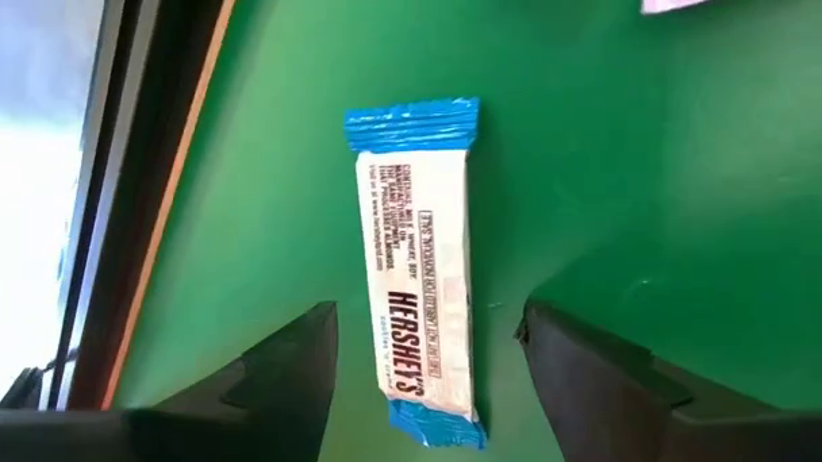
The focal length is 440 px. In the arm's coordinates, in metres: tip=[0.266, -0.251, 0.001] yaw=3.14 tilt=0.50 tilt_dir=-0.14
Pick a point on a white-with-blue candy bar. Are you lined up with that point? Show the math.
White-with-blue candy bar: at (417, 265)
Going straight down, the gripper lands at: (439, 317)
Error right in the picture ≈ -0.006 m
Error up in the picture ≈ 0.014 m
Picture right, in the arm's axes = (cos(yaw), sin(yaw)) = (cos(3.14), sin(3.14)) = (-1.000, 0.002)
Picture up, in the arm's axes = (-sin(yaw), cos(yaw)) = (-0.002, -1.000)
Move = error right × picture right + error up × picture up = -0.006 × (-1.000, 0.002) + 0.014 × (-0.002, -1.000) = (0.006, -0.014) m
Goal = tip + move = (0.266, -0.251) + (0.006, -0.014) = (0.272, -0.265) m
Length of the move = √(0.006² + (-0.014)²) = 0.015 m
Lined up (within 0.02 m)? 0.015 < 0.02, so yes
